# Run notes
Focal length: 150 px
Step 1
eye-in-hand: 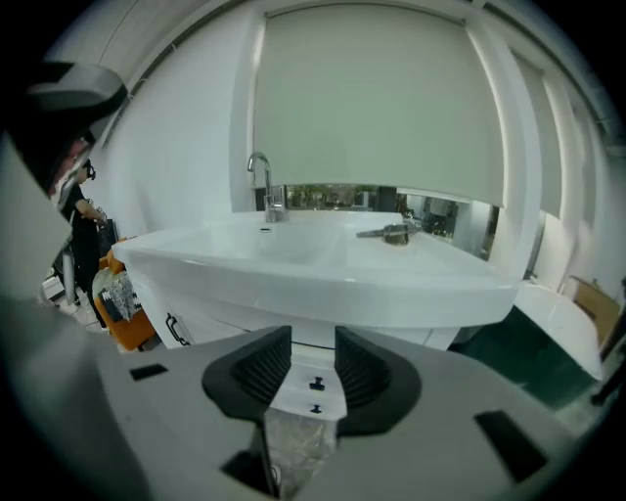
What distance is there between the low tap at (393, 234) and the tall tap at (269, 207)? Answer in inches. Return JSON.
{"answer_in": 17.7}
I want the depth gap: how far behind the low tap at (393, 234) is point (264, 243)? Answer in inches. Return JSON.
{"answer_in": 8.8}
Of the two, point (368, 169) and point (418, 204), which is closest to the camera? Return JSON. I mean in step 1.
{"answer": "point (368, 169)"}
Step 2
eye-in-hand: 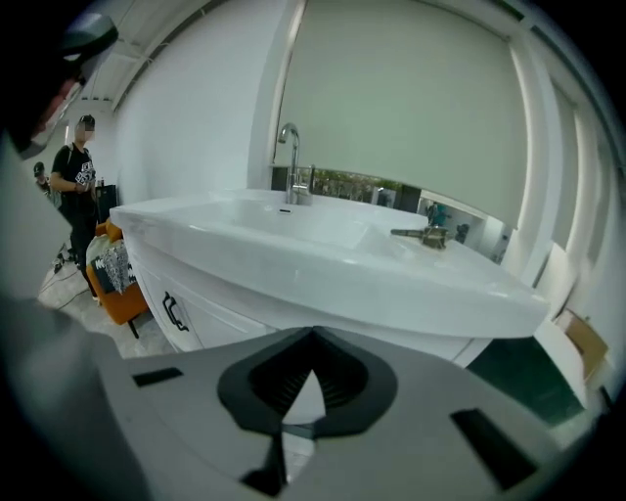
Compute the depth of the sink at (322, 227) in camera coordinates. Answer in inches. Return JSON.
{"answer_in": 18.3}
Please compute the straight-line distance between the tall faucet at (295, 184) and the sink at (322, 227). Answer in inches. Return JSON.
{"answer_in": 7.4}
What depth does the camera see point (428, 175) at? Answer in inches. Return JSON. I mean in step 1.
{"answer_in": 22.4}
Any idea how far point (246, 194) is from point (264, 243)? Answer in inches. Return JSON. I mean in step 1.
{"answer_in": 16.4}
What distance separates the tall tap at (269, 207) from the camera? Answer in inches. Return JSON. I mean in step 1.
{"answer_in": 21.6}
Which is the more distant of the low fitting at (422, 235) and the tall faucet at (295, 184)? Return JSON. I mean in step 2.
{"answer": "tall faucet"}
